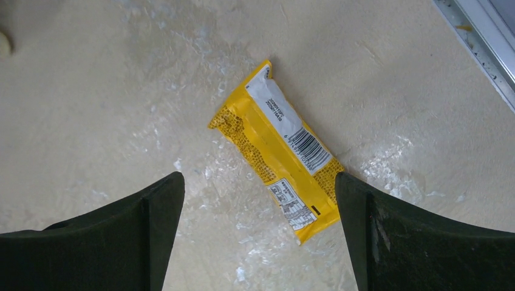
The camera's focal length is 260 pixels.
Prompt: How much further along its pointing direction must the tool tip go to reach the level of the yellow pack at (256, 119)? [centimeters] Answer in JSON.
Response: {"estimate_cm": 4.7}

